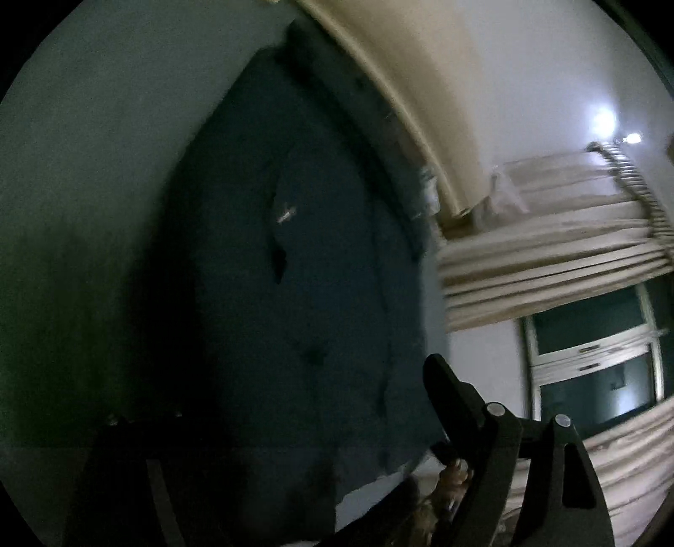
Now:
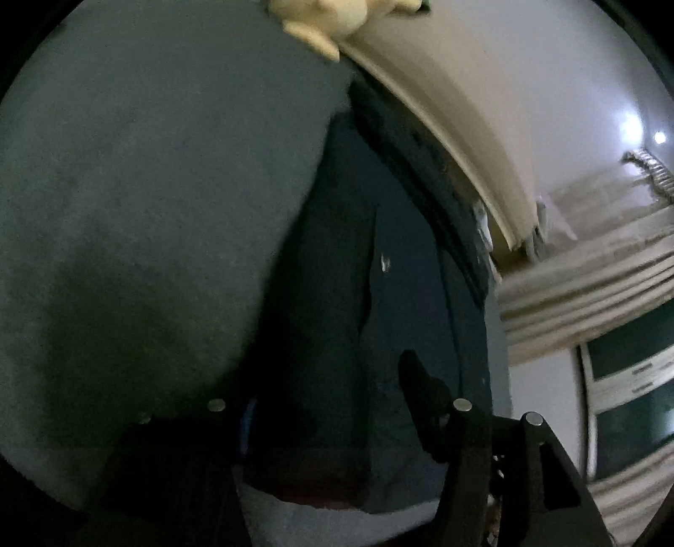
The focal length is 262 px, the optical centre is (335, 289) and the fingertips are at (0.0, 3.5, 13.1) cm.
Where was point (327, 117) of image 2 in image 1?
[255, 49]
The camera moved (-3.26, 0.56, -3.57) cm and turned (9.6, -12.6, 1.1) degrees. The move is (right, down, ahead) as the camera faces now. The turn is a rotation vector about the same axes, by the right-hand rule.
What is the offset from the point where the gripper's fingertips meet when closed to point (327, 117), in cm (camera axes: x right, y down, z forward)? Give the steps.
Same point in image 1: (255, 49)
Lens distortion: too large to triangulate
Estimated depth ≈ 23.9 cm
Right of the camera ≈ -0.9 cm
Down from the camera ≈ -18.6 cm
Offset = (right, down, depth) − fingertips = (-0.9, -18.6, 23.9) − (0.0, 3.5, 13.1) = (-0.9, -22.1, 10.8) cm
Between the fingers? no
